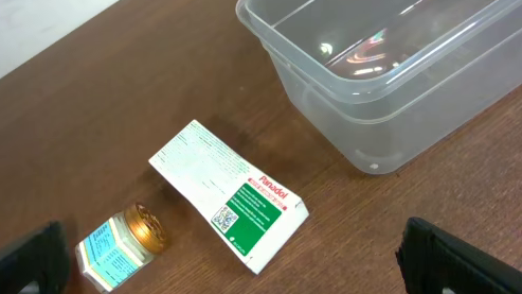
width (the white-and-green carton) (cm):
4.6
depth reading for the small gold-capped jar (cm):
22.2
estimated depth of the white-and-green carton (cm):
22.6
